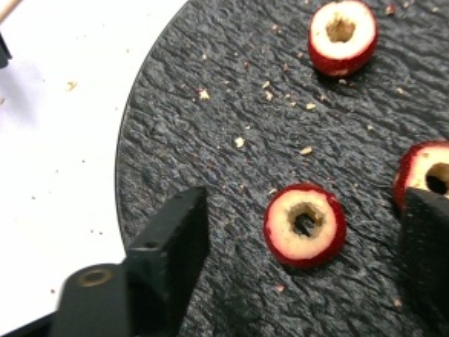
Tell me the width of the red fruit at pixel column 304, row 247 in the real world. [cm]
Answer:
About 3 centimeters.
